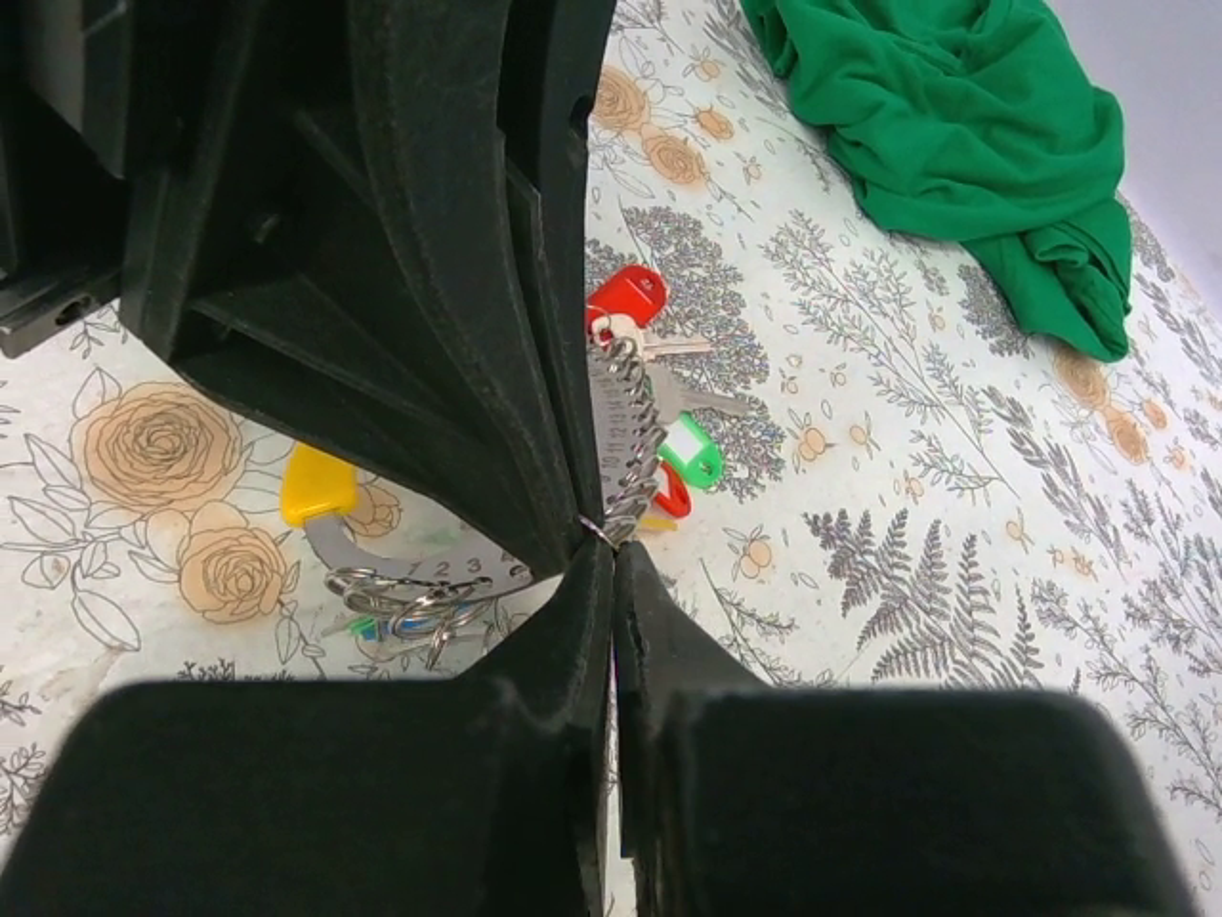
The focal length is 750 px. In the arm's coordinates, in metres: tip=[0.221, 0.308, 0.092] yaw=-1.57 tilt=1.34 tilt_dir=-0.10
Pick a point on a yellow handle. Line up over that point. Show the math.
Yellow handle: pixel (316, 482)
Where the gripper would land: (506, 646)
Error right in the picture ≈ -0.059 m
Error up in the picture ≈ 0.028 m
Picture right, in the arm's axes = (cos(yaw), sin(yaw)) = (cos(-1.57), sin(-1.57)) = (0.001, -1.000)
Picture up, in the arm's axes = (-sin(yaw), cos(yaw)) = (1.000, 0.001)
Move = error right × picture right + error up × picture up = -0.059 × (0.001, -1.000) + 0.028 × (1.000, 0.001) = (0.028, 0.059) m
Goal = tip + move = (0.221, 0.308) + (0.028, 0.059) = (0.249, 0.367) m
Length of the move = √(0.028² + 0.059²) = 0.065 m
Lined up before moving (within 0.02 m)? 0.065 ≥ 0.02, so no
